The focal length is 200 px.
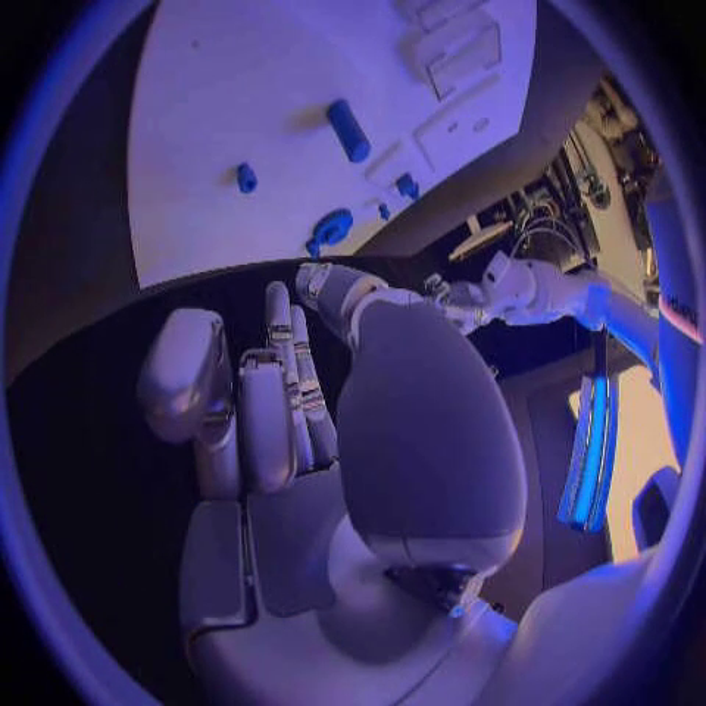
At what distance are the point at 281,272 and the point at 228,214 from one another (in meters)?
0.15

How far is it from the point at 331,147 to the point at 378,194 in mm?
122

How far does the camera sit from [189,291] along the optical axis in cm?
18.0

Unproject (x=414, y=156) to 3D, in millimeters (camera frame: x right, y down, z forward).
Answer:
(77, -183, 180)

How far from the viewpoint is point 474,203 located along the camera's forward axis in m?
0.43

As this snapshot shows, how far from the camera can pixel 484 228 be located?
3.907 ft

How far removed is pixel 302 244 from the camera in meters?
0.26

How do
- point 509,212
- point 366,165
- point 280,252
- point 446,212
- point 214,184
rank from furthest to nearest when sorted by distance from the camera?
point 509,212
point 446,212
point 280,252
point 366,165
point 214,184

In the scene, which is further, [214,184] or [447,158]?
[447,158]

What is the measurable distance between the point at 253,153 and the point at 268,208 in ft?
0.20

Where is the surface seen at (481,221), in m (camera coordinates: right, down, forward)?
(1.041, -0.815, 1.197)

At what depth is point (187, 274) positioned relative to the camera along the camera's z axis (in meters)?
0.17

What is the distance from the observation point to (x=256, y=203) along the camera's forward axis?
0.15 metres

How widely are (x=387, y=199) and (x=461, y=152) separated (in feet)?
0.41

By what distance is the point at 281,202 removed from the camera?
164 millimetres

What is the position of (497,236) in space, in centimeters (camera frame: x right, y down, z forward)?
(115.4, -71.5, 115.7)

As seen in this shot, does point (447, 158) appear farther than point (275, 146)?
Yes

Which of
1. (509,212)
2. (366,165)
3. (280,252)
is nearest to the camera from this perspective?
(366,165)

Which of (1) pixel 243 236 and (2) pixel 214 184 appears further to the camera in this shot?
(1) pixel 243 236

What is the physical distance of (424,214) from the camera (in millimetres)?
372

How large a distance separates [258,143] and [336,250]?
26.4 centimetres

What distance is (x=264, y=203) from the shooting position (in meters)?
0.15

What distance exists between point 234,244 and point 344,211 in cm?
13.8
